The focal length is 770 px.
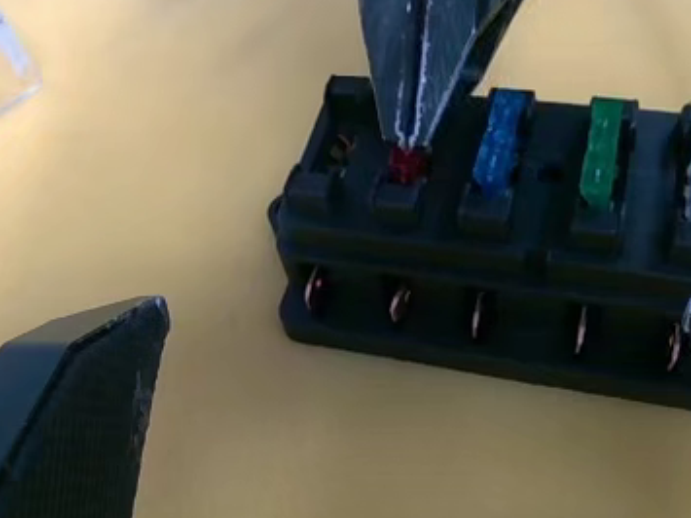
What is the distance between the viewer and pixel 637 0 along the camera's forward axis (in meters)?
0.192

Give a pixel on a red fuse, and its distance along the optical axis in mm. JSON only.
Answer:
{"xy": [407, 160], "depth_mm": 127}

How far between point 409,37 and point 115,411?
0.066 metres

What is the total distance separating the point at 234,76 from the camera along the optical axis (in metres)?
0.190

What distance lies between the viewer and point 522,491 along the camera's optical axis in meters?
0.128

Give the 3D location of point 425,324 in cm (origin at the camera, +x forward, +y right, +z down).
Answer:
(14.1, 1.5, 1.2)

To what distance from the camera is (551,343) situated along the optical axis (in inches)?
5.34

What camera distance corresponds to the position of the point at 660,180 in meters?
0.127

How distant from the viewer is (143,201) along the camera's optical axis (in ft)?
0.566

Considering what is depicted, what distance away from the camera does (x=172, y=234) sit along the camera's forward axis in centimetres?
16.7

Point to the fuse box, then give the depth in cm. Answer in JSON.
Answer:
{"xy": [569, 234], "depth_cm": 12.0}

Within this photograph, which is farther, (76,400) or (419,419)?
(419,419)

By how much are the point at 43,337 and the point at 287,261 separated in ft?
0.214

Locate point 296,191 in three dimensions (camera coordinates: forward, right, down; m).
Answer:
(0.130, -0.008, -0.011)

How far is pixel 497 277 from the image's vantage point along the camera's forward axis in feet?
0.418

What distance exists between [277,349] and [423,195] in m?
0.044

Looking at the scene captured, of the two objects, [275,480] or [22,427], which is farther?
[275,480]

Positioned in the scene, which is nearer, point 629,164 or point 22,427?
point 22,427

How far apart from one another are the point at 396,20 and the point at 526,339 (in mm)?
60
